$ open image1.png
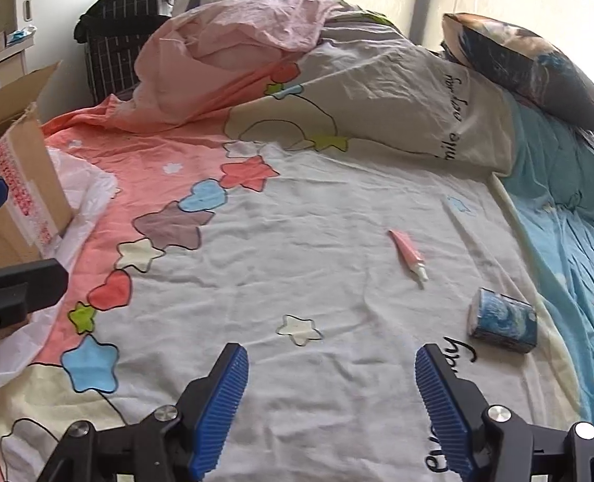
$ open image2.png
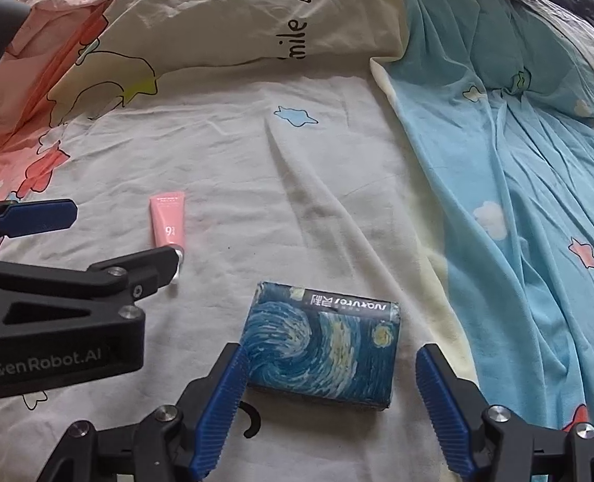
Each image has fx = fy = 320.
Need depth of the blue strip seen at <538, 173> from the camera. 20.4 cm
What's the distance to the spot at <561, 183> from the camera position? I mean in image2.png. 19.8 cm
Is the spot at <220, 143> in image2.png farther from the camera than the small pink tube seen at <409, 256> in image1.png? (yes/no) no
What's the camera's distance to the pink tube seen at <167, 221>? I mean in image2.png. 18.2 cm
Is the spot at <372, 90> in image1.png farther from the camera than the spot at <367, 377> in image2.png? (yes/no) yes
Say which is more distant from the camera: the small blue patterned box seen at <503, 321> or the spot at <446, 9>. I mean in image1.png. the spot at <446, 9>
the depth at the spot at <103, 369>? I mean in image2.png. 7.5 cm
